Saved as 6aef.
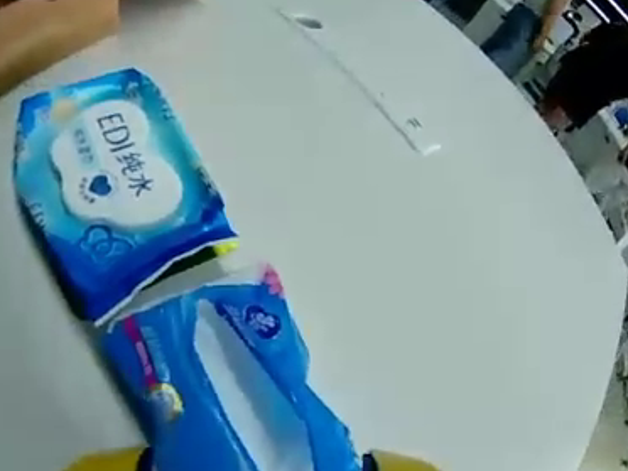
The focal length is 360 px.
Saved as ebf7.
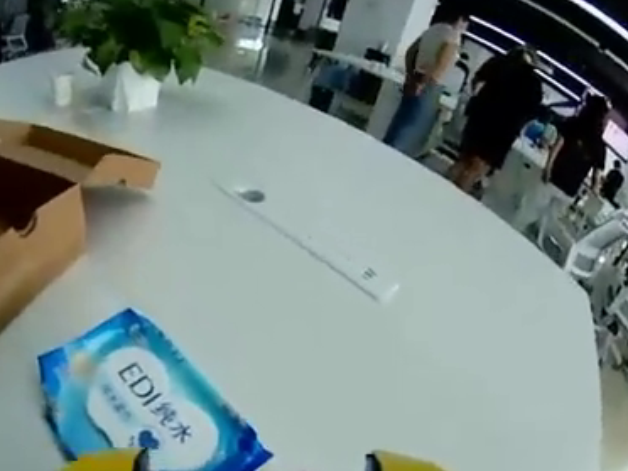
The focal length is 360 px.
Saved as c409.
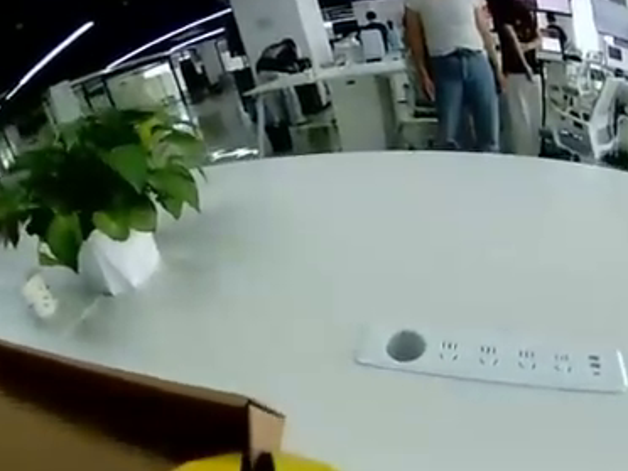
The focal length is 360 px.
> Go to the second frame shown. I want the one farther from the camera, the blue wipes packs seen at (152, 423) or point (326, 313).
Point (326, 313)
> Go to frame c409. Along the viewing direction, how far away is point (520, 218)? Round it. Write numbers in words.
Fifty centimetres
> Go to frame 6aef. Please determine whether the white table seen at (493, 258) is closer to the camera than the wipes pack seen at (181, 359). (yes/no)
No
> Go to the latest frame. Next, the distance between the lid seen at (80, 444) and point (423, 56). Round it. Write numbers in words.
Two hundred twenty-four centimetres
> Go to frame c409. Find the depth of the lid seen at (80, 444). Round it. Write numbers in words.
Fourteen centimetres
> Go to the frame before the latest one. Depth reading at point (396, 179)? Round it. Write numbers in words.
Eighty-one centimetres
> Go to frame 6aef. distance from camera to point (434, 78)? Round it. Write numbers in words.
Fifty-two centimetres
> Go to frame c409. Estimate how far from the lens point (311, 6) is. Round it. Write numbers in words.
Four hundred sixty-four centimetres
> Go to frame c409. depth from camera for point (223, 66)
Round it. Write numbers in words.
Five hundred thirty-one centimetres
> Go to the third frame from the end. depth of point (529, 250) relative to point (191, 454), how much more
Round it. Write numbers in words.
Twenty-eight centimetres
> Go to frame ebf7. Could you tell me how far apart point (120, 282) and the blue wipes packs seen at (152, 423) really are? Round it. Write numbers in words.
Eighteen centimetres
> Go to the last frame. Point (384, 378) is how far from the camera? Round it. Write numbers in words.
Thirty-one centimetres
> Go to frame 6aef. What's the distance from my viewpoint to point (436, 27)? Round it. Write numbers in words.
Seventy-two centimetres
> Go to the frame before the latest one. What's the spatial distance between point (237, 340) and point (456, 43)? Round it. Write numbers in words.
Two hundred seventy-two centimetres
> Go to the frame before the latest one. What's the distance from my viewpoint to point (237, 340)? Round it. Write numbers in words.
Thirty-three centimetres
